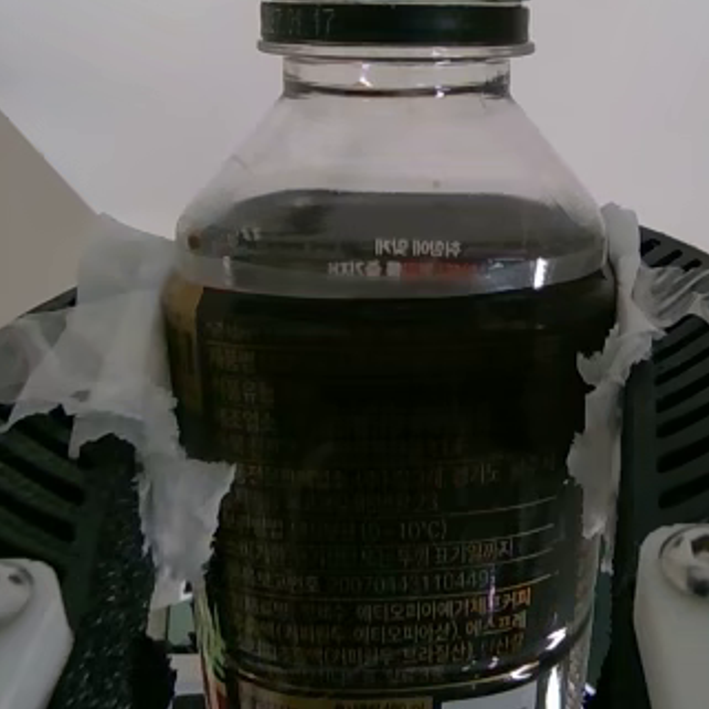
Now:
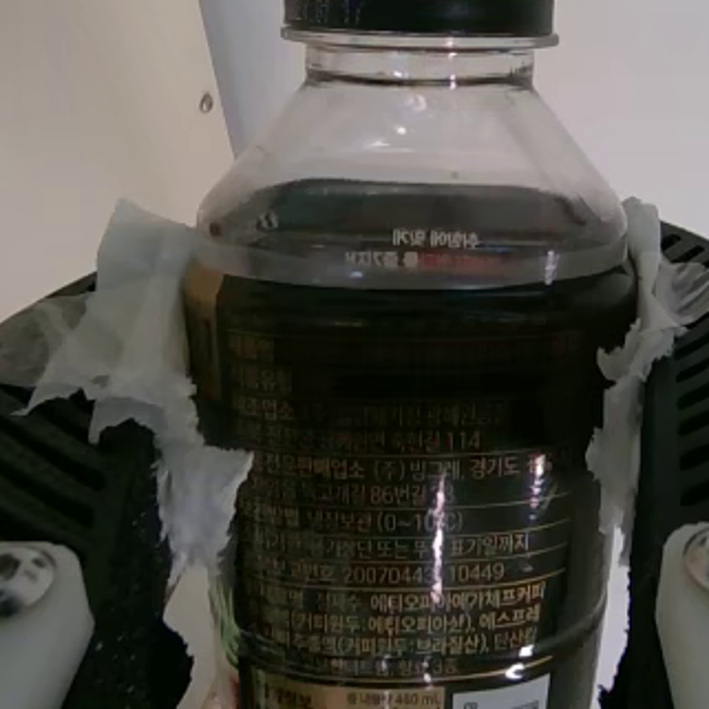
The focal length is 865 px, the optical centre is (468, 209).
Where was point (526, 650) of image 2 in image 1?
moved
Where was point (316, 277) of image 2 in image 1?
moved
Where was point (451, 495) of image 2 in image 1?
moved
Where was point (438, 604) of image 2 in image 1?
moved
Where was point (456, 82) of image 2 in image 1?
moved
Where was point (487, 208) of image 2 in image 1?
moved
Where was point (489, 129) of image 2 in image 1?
moved
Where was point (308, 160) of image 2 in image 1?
moved
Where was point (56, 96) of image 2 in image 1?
out of view
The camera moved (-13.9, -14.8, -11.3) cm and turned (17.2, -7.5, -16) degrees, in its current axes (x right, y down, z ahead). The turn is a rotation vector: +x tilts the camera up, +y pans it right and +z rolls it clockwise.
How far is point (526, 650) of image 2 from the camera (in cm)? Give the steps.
Match in image 1: it moved, so can't triangulate
Estimated depth: about 10.2 cm
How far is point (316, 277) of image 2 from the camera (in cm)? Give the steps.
Match in image 1: it moved, so can't triangulate
Estimated depth: about 9.3 cm
